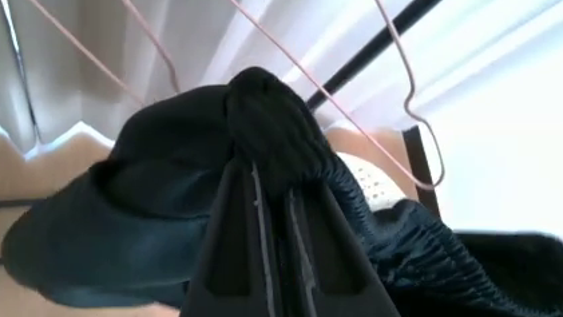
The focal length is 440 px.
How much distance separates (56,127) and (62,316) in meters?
0.564

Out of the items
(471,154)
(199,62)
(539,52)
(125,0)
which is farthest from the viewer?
(471,154)

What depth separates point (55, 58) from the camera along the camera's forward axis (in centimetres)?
97.7

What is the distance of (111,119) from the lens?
130.6 centimetres

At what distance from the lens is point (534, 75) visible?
150.9 centimetres

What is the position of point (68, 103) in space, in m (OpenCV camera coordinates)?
(-0.614, -0.160, 1.220)

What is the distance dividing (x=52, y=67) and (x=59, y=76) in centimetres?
6.0

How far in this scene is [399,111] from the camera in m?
1.764

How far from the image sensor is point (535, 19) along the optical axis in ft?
4.150

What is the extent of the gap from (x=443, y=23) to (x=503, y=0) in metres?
0.138

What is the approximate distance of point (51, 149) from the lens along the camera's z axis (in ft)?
4.402

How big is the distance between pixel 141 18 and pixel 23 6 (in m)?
0.240

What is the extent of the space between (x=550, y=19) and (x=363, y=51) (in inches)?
38.00

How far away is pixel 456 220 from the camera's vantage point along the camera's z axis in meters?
1.768

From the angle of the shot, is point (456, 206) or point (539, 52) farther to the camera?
point (456, 206)

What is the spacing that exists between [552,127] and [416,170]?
1.843 feet

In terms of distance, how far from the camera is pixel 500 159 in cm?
161.0

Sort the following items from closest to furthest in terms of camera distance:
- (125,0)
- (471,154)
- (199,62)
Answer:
(125,0) < (199,62) < (471,154)

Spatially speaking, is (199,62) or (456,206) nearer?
(199,62)

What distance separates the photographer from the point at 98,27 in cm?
94.7

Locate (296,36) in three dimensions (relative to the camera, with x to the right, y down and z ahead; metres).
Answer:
(0.031, -0.302, 1.121)

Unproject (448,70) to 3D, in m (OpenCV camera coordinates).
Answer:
(0.521, -0.279, 1.474)

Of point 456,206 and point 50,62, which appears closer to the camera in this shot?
point 50,62
